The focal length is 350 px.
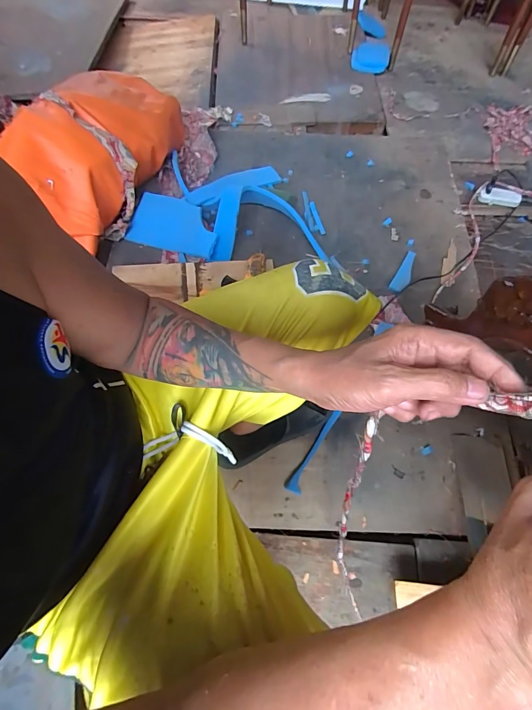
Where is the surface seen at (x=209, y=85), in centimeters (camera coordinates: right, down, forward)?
(-21.9, -107.2, 140.7)

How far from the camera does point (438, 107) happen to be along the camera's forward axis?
1.287 metres

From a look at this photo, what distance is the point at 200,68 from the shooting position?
144.5 cm

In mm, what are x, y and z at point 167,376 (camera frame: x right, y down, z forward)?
(-99, 21, 365)

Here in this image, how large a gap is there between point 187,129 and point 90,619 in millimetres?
1271

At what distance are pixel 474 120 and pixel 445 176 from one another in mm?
418

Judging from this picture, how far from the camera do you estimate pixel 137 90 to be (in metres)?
0.984

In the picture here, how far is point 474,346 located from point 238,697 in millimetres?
269

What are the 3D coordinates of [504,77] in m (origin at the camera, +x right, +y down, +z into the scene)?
(0.995, -1.159, 1.413)

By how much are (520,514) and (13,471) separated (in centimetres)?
30.4

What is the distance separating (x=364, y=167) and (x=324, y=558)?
109.2 cm

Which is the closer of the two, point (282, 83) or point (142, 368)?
point (142, 368)

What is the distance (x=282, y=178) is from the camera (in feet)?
3.552

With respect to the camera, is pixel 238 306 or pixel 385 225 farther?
pixel 385 225

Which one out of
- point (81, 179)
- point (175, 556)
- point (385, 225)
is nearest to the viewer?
point (175, 556)

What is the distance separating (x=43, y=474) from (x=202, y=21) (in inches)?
80.41

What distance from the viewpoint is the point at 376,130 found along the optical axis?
1264 mm

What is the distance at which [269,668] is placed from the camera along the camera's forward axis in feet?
0.725

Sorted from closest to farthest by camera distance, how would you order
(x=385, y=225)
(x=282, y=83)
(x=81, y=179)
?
(x=81, y=179) → (x=385, y=225) → (x=282, y=83)

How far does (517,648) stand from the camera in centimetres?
17.6

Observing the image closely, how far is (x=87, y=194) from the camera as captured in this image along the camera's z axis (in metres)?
0.905

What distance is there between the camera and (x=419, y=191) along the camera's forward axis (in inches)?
41.63

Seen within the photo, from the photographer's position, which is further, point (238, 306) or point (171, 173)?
point (171, 173)
